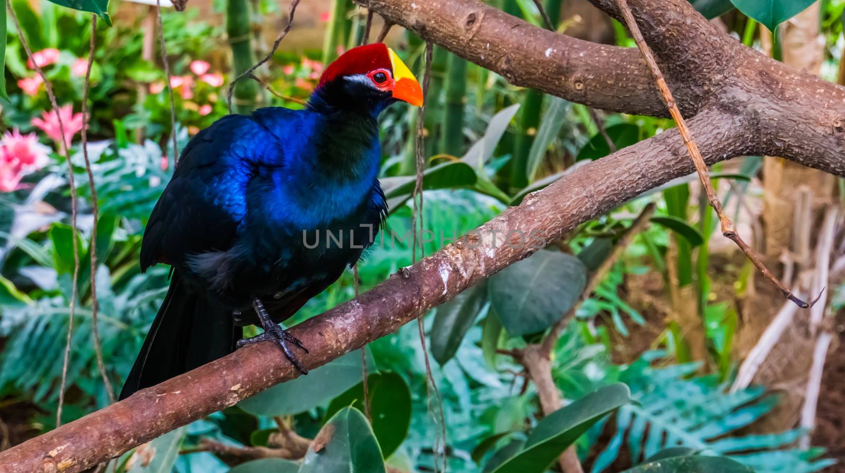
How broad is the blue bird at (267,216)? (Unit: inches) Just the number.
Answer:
7.3
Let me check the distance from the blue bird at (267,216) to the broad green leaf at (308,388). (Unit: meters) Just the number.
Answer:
0.204
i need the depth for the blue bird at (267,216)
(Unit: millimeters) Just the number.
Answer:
880
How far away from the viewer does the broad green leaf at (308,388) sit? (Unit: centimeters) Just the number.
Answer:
98.8
